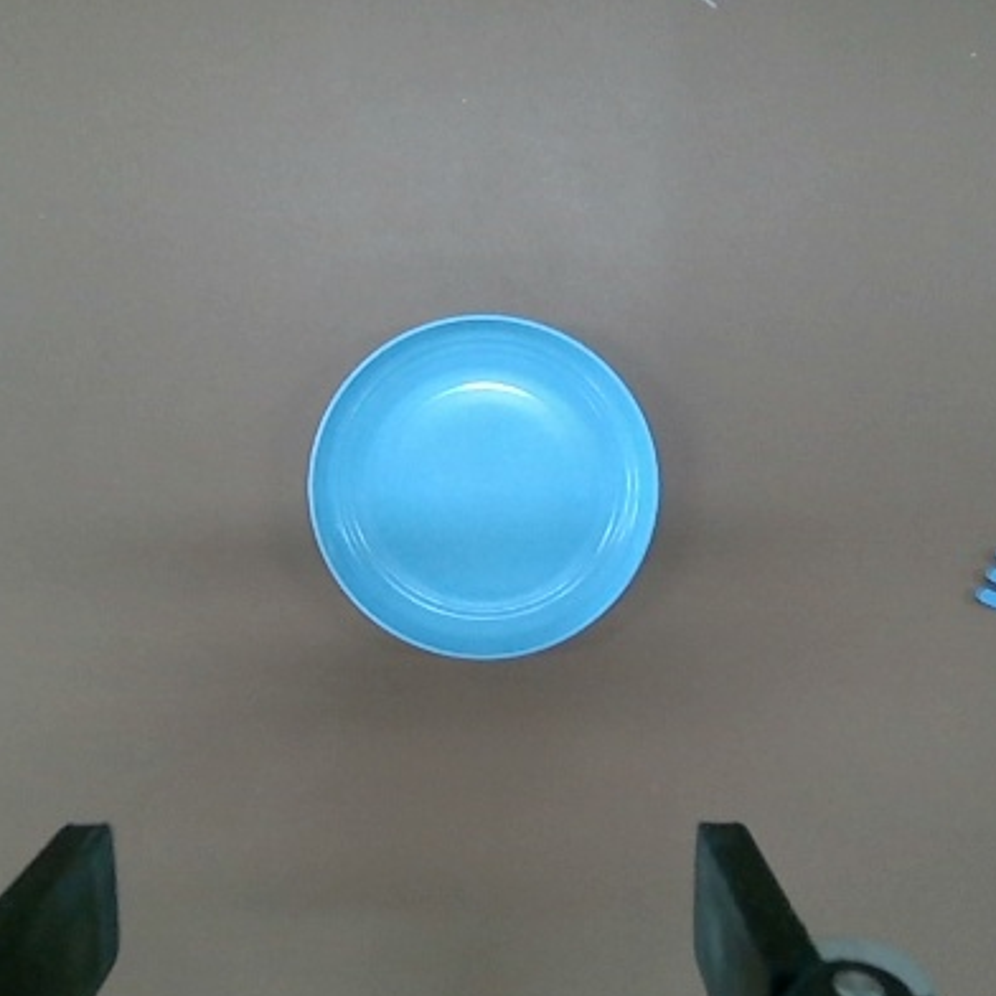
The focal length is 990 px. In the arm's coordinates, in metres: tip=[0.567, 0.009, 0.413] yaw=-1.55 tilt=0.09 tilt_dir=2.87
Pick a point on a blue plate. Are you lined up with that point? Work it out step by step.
Blue plate: at (481, 461)
Spot straight below the gripper: (470, 456)
Error right in the image ≈ 0.006 m
Error up in the image ≈ -0.003 m
Image right, in the arm's axes = (cos(yaw), sin(yaw)) = (cos(-1.55), sin(-1.55)) = (0.021, -1.000)
Image up, in the arm's axes = (-sin(yaw), cos(yaw)) = (1.000, 0.021)
Move = error right × image right + error up × image up = 0.006 × (0.021, -1.000) + (-0.003) × (1.000, 0.021) = (-0.003, -0.006) m
Goal = tip + move = (0.567, 0.009) + (-0.003, -0.006) = (0.564, 0.003) m
Length of the move = √((-0.003)² + (-0.006)²) = 0.007 m
Lined up (within 0.02 m)? 0.007 < 0.02, so yes
